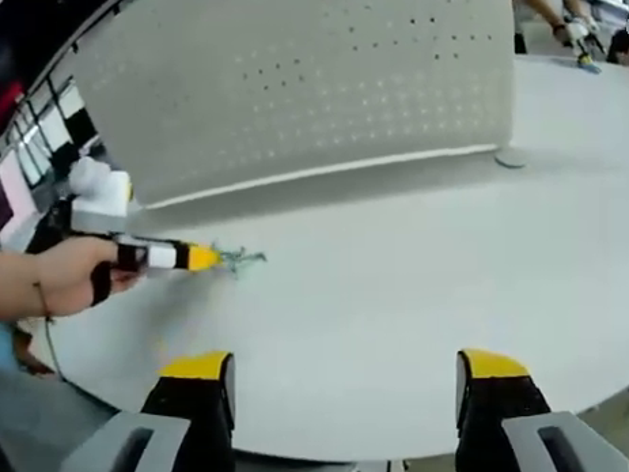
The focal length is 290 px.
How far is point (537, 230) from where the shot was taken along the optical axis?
0.244 meters

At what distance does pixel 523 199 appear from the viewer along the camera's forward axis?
0.280 metres

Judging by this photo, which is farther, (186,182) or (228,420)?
(186,182)

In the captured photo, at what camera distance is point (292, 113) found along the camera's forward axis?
1.238ft

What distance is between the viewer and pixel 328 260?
12.17 inches

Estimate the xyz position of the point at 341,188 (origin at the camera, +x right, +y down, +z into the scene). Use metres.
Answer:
(0.038, -0.066, 0.398)

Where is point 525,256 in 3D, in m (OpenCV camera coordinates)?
(0.206, 0.023, 0.230)

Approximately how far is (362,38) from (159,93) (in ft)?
1.028

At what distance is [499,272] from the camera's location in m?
0.229

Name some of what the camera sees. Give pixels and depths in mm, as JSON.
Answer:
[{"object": "green hooks", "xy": [238, 260], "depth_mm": 346}]

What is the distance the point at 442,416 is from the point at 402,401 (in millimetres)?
33

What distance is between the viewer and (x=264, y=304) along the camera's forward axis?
0.290 meters

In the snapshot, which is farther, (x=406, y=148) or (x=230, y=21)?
(x=406, y=148)

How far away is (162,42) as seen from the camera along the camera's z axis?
307 millimetres

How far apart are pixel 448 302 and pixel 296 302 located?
0.473ft

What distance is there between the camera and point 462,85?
31.0 cm

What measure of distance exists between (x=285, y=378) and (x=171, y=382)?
166mm

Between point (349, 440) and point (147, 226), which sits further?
point (147, 226)
